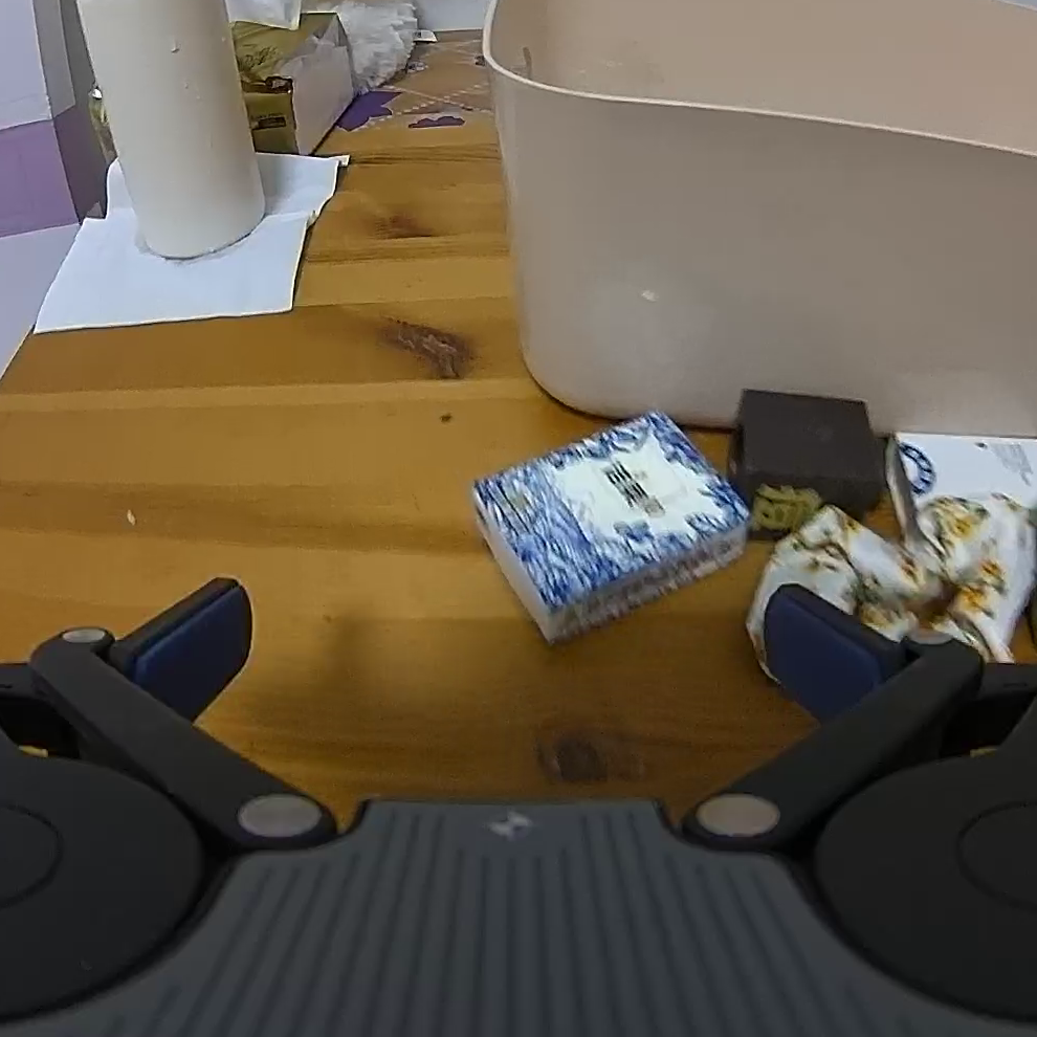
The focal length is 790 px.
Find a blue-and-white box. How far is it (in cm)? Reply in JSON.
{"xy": [609, 521], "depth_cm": 20.9}
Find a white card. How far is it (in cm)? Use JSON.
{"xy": [975, 463], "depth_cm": 22.8}
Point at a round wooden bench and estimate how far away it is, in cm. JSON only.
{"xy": [258, 473], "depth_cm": 25.2}
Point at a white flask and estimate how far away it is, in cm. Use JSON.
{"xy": [174, 96], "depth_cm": 29.1}
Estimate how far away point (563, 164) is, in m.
0.195
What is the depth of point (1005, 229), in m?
0.181
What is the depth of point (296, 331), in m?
0.305
